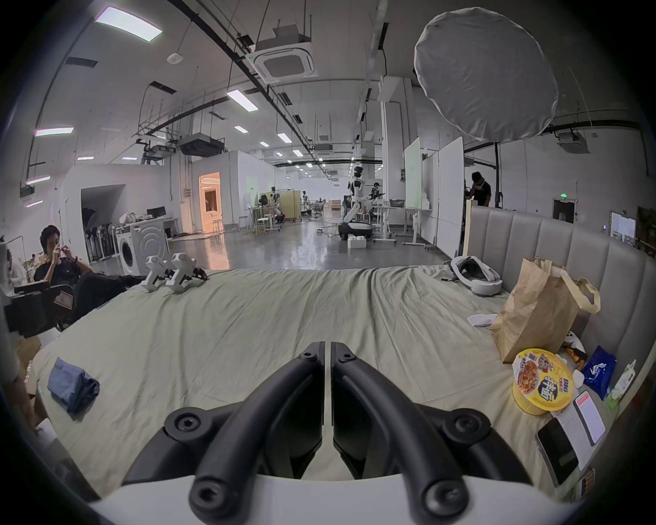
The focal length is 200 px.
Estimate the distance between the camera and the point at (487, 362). about 0.33 m
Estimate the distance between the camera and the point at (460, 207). about 2.16 m
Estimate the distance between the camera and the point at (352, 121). about 5.95 m
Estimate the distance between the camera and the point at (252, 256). about 3.39 m
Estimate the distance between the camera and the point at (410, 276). about 0.87 m
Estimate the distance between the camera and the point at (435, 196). about 3.06 m
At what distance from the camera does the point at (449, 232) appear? about 2.57 m
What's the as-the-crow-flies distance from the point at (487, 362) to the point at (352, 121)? about 7.81 m
